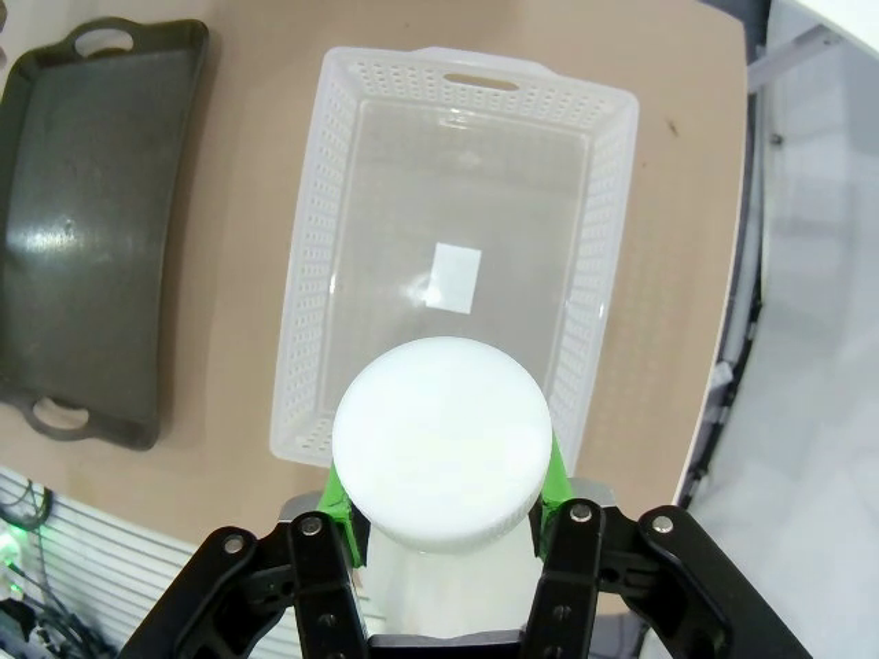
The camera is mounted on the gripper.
(1) the depth at the small white label? Answer in meters. Digits only.
Solution: 0.387
(2) the small white label, width
Answer in meters. Digits only.
Solution: 0.036
